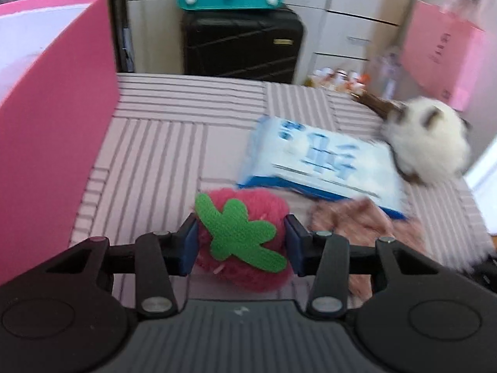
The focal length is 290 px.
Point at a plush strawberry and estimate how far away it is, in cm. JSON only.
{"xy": [241, 228], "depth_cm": 13.6}
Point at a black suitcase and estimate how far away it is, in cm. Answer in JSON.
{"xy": [237, 44], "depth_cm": 74.1}
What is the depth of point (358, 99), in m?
0.295
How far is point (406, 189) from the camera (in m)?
0.222
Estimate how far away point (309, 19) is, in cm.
92.5
